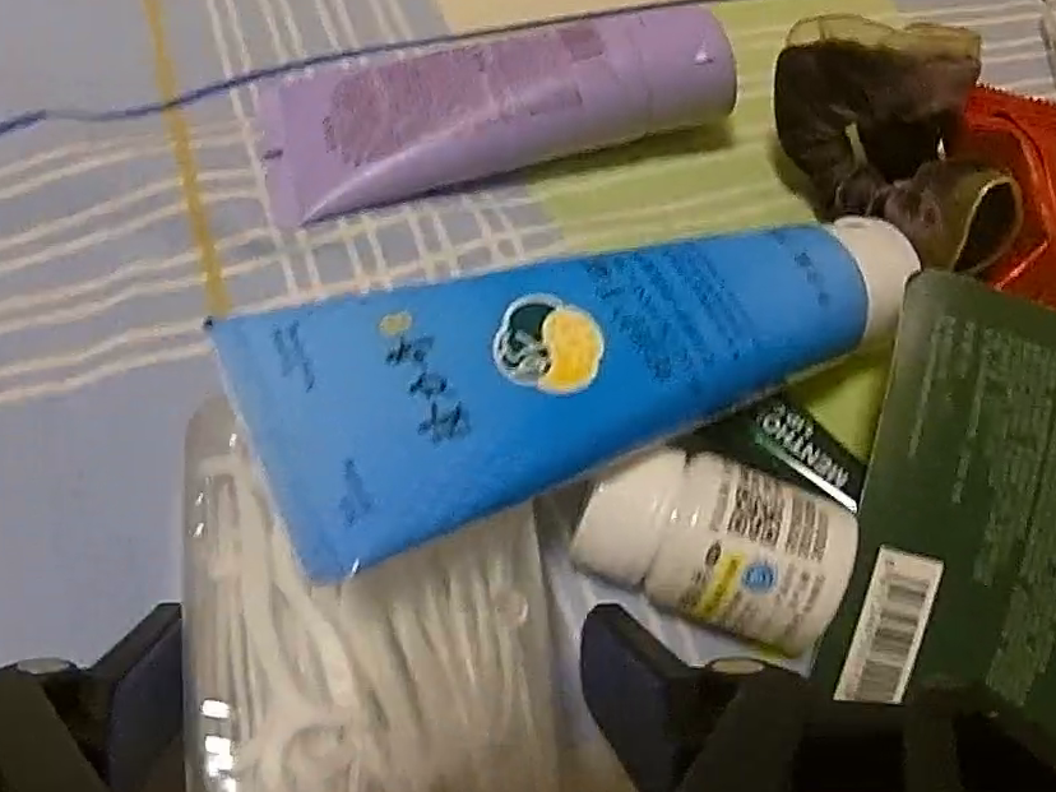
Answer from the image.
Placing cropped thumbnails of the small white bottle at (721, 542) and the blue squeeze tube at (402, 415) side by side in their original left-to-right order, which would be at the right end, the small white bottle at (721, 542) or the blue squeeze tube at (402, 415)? The small white bottle
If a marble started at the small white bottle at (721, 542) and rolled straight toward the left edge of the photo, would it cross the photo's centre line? Yes
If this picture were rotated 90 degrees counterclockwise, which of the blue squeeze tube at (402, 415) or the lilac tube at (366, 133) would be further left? The lilac tube
